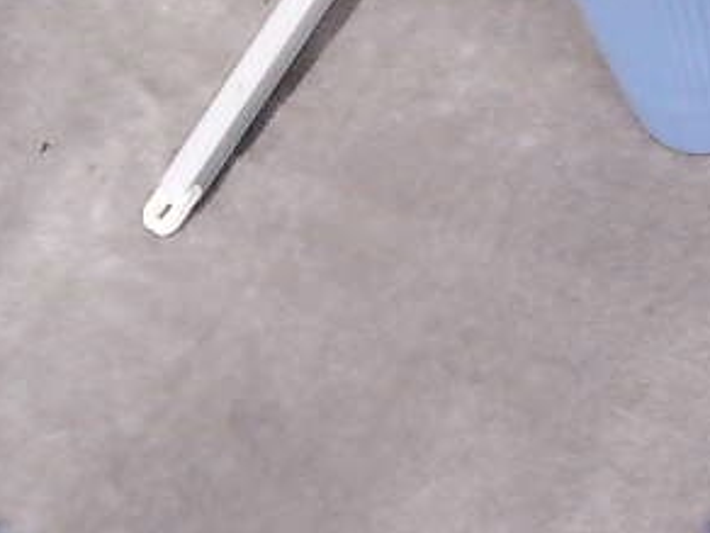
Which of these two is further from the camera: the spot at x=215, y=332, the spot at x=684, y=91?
The spot at x=215, y=332.
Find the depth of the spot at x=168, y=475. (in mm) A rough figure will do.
~394 mm.
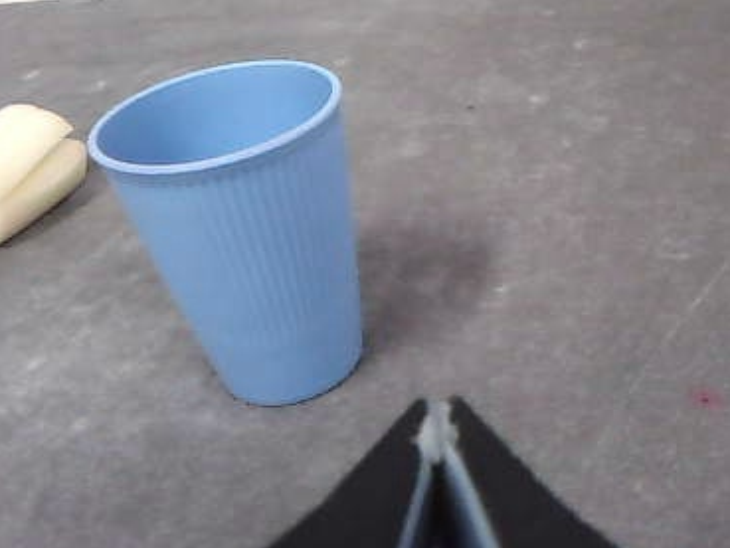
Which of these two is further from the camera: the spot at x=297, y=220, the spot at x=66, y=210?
The spot at x=66, y=210.
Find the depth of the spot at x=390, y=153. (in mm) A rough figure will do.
~484 mm.
